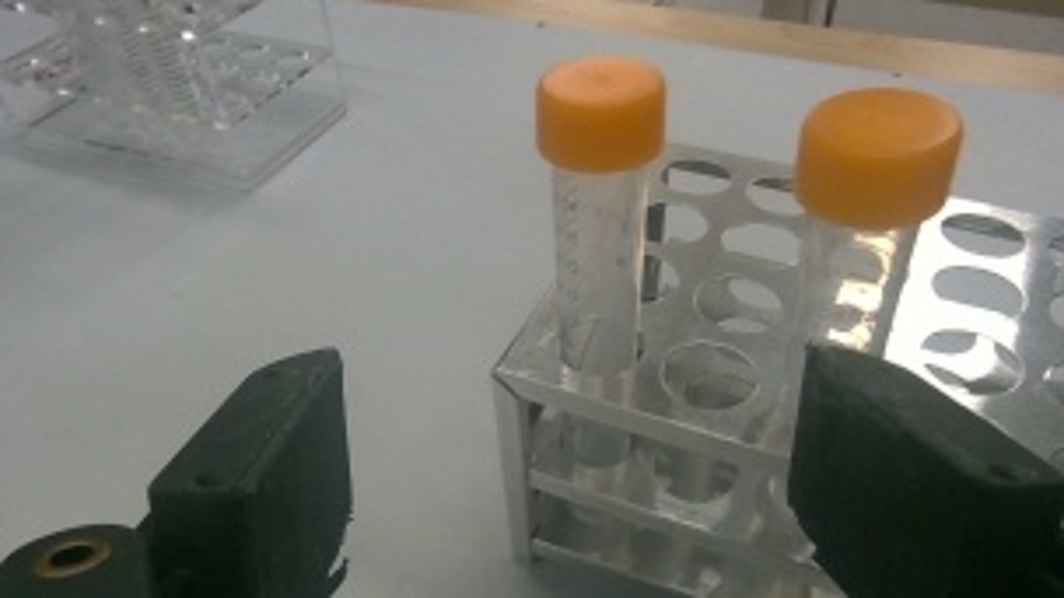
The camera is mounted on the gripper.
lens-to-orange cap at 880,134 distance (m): 0.101
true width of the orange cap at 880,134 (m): 0.020
